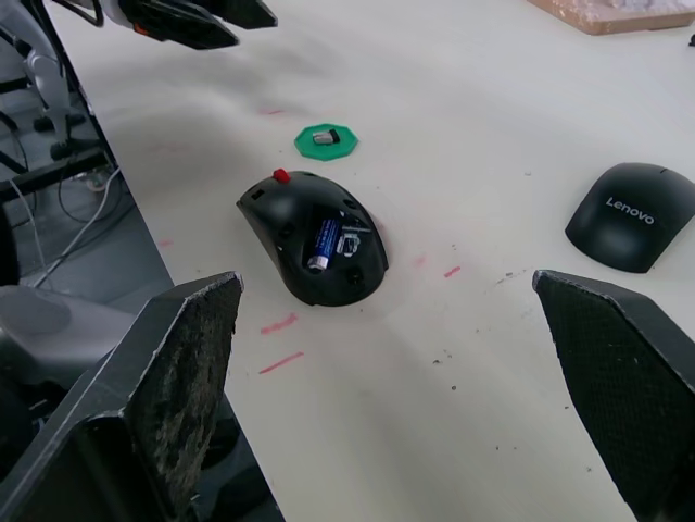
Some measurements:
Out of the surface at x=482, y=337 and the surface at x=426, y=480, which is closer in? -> surface at x=426, y=480
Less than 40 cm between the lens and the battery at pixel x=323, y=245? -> yes
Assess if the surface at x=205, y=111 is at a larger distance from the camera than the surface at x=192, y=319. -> yes
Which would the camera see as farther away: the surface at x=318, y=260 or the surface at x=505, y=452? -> surface at x=318, y=260
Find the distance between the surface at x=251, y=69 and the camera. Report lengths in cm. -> 42.8
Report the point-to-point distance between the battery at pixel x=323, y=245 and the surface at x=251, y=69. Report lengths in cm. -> 28.8
